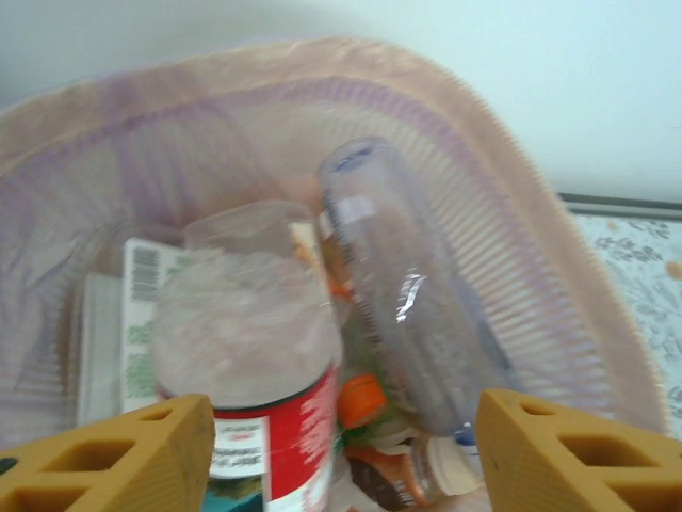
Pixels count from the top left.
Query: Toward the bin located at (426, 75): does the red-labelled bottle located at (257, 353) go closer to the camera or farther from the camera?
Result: Farther.
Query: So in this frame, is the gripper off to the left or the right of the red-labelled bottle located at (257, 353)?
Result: Right.
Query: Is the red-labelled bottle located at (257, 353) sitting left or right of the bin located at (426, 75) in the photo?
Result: Left.
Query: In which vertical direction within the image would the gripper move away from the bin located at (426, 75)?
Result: Down.
